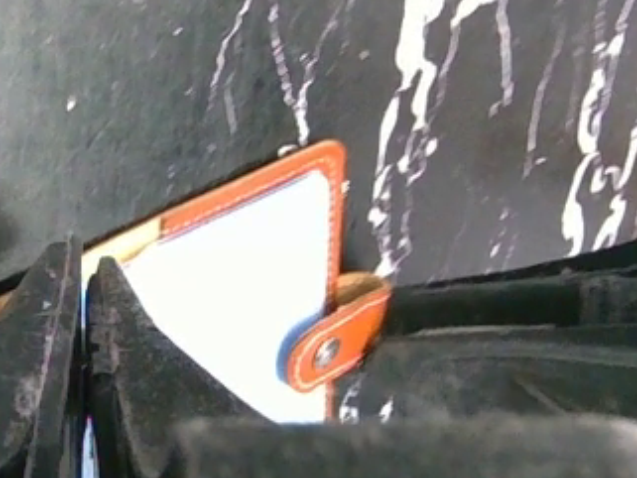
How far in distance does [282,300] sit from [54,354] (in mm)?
120

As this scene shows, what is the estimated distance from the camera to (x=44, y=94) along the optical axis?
0.145 metres

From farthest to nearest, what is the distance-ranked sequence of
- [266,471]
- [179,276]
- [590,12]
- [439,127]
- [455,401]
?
1. [590,12]
2. [439,127]
3. [455,401]
4. [179,276]
5. [266,471]

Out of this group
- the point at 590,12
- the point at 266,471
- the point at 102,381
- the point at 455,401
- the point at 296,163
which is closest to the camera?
the point at 266,471

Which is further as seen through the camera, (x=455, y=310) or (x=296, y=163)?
(x=455, y=310)

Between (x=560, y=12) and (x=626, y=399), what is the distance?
133 mm

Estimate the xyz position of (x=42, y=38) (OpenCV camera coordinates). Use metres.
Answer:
(-0.047, -0.035, 0.141)

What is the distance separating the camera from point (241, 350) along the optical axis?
20.8 centimetres

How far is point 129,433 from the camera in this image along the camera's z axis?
74mm

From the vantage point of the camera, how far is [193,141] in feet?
0.595

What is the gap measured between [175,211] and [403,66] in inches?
3.42

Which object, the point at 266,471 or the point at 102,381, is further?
the point at 102,381

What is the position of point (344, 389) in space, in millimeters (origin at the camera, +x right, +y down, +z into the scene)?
(6, 45, 271)

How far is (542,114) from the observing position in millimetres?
318

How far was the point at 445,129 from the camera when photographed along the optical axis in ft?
0.875

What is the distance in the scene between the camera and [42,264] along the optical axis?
13.3 cm

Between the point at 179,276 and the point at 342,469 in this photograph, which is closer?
the point at 342,469

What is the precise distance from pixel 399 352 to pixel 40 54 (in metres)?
0.132

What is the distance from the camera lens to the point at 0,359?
0.302 ft

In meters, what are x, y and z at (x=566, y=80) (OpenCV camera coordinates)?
(0.083, -0.056, 0.325)

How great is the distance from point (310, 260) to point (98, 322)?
4.43 inches

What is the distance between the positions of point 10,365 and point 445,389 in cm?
16.3

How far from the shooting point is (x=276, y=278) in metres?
0.211
